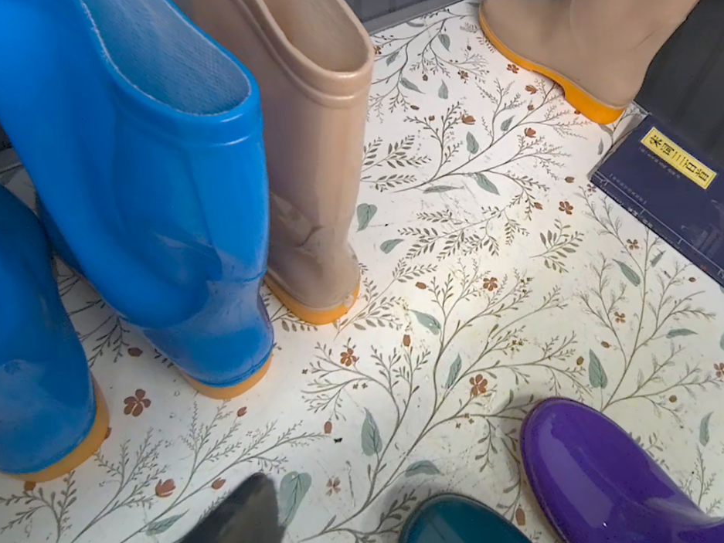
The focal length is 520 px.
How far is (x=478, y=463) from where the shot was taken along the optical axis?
40.0 centimetres

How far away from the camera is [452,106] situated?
584 millimetres

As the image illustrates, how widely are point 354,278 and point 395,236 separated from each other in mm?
88

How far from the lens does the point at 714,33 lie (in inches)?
20.48

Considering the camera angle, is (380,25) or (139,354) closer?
(139,354)

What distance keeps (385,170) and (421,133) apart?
65 mm

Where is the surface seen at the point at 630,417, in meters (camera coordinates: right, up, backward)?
(0.225, -0.117, -0.412)

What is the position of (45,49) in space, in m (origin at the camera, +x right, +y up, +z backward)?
(-0.130, 0.091, -0.256)

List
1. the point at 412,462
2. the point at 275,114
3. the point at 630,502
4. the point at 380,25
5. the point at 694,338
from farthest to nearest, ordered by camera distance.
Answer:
the point at 380,25
the point at 694,338
the point at 412,462
the point at 630,502
the point at 275,114

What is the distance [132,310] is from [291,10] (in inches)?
8.07

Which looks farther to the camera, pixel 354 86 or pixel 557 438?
pixel 557 438

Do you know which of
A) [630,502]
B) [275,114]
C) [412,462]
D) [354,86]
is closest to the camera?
[354,86]

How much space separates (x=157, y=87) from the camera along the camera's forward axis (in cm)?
20.9

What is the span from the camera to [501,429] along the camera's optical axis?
16.18 inches

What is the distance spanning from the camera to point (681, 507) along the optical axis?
0.32m

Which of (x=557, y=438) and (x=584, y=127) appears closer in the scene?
(x=557, y=438)

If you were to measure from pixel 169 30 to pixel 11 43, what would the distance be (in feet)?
0.28

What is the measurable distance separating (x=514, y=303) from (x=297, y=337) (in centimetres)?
18.5

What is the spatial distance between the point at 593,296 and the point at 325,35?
1.165 ft

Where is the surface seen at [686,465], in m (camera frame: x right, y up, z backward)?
(0.263, -0.151, -0.393)

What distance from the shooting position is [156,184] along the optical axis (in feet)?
0.78

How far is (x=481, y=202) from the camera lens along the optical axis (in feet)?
1.70

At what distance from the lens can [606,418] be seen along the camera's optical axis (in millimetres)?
385
